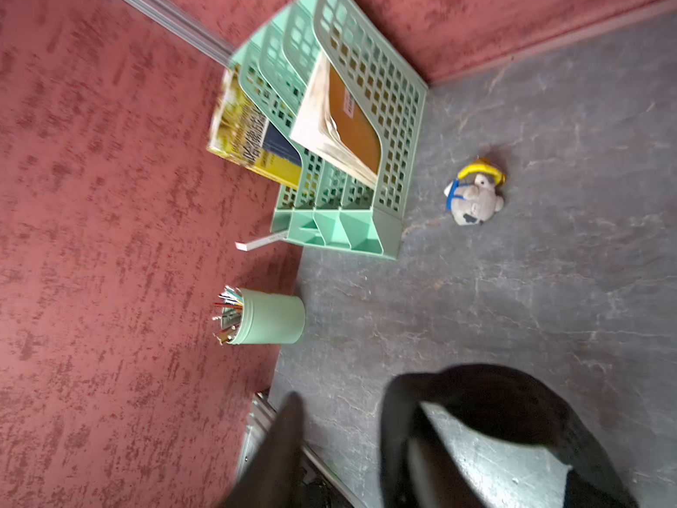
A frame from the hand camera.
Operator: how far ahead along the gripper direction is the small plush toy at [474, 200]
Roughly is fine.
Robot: Something like 0.32 m.
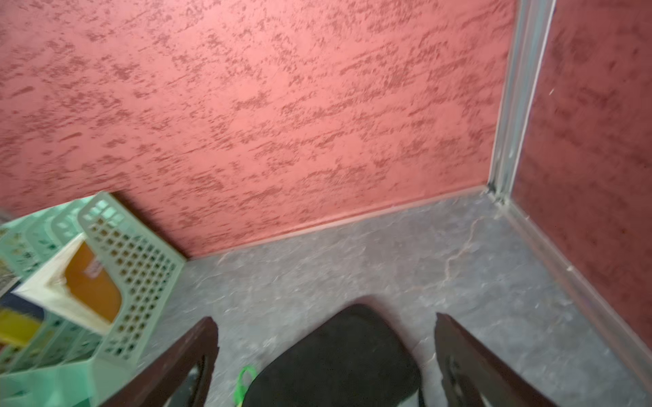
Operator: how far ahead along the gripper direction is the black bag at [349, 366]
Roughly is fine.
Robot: Something like 0.14 m.
